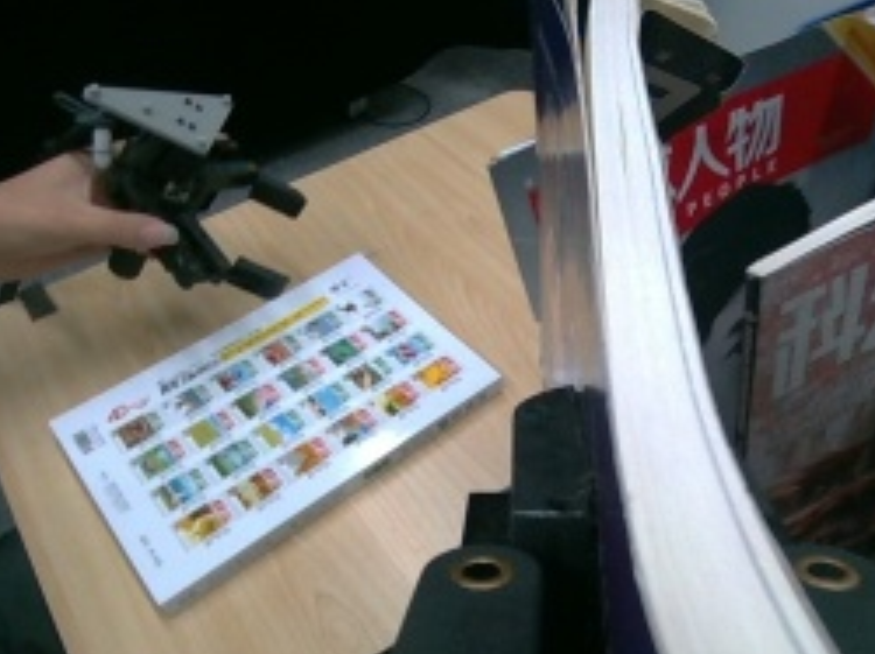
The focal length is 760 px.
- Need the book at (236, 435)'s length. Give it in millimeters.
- approx. 254mm
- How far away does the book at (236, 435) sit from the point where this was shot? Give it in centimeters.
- approx. 51.2cm
